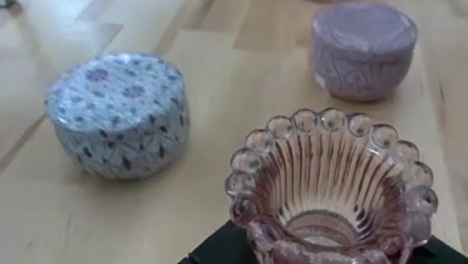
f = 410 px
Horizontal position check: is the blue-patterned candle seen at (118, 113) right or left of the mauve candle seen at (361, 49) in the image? left
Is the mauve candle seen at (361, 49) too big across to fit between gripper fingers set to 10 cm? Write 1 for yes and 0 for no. 0
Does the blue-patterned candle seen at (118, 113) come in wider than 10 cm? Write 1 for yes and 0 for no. 0
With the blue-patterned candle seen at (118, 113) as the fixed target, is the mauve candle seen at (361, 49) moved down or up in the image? down
